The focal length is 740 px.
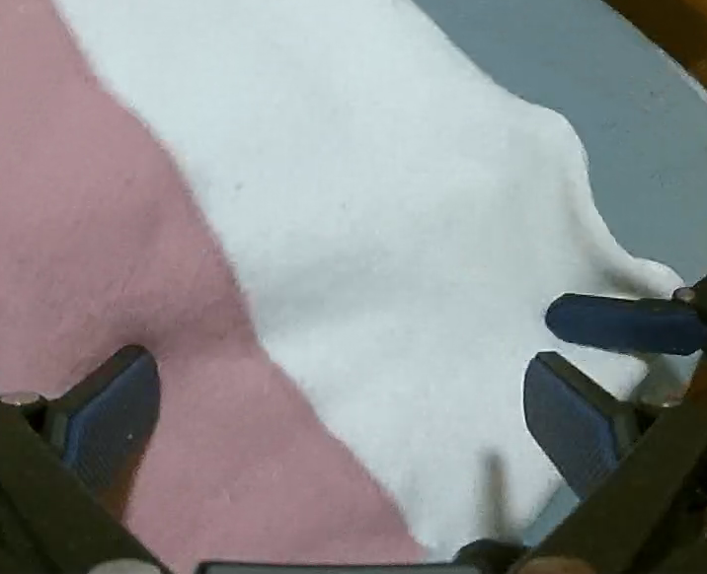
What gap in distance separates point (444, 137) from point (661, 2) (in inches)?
17.86

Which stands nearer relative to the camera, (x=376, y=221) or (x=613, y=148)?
(x=376, y=221)

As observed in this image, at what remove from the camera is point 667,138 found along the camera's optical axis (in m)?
0.435

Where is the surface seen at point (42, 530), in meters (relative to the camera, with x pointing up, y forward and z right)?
(-0.027, 0.072, -0.033)

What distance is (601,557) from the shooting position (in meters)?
0.069

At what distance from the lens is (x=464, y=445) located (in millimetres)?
193

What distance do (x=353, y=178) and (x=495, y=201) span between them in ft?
0.169

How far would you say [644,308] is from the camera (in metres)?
0.215

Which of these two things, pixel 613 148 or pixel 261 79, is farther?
pixel 613 148

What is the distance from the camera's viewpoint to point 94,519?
7.5 centimetres

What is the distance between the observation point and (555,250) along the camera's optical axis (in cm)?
24.0

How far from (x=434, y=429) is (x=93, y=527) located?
12.7 centimetres

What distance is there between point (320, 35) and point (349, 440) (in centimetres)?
12.8

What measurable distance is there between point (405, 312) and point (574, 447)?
0.082 metres

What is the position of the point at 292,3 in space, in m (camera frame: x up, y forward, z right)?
(0.093, 0.229, -0.020)

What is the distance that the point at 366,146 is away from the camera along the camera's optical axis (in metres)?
0.207

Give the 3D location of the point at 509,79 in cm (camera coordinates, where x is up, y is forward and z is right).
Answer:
(10.9, 37.6, 8.3)

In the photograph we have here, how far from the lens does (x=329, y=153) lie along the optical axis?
7.78 inches

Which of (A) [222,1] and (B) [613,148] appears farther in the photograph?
(B) [613,148]

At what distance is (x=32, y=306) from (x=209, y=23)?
0.104 m

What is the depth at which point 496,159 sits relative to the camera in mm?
231
